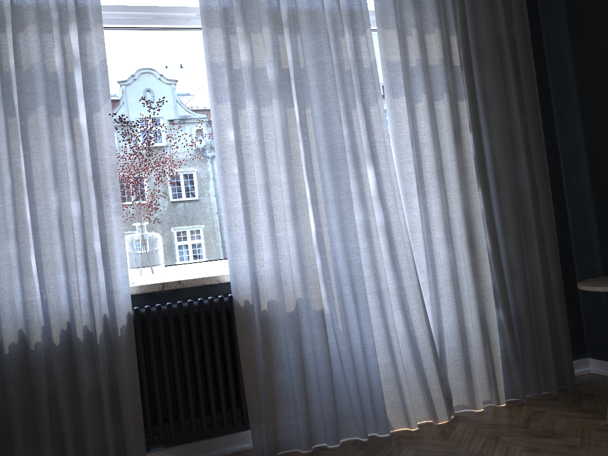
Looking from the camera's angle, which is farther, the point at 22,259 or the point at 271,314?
the point at 271,314

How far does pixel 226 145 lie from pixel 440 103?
1133mm

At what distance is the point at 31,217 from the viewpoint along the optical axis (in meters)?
2.13

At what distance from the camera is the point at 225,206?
240 centimetres

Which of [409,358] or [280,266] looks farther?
[409,358]

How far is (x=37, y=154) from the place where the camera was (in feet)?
7.10

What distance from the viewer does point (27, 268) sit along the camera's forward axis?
2.11 meters

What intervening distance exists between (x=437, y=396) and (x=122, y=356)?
1.47m

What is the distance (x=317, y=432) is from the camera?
2438 mm

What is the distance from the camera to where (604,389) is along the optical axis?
8.98 ft

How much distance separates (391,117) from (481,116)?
503mm

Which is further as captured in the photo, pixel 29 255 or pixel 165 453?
pixel 165 453

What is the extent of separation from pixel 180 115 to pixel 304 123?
710mm

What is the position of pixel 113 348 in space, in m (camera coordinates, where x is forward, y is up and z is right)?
(2.19, -0.46, -0.79)

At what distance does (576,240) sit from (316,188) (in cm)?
169

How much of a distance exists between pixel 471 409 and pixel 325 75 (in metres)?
1.82

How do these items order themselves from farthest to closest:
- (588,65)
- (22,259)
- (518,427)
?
(588,65) → (518,427) → (22,259)

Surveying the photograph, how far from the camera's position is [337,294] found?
2.46m

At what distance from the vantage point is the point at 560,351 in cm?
284

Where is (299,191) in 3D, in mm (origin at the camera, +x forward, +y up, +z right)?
(2450, 209, -21)

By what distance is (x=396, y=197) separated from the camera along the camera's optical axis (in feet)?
8.58

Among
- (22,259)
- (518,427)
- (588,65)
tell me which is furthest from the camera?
(588,65)

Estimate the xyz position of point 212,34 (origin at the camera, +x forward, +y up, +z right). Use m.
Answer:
(2.43, 0.93, -0.42)
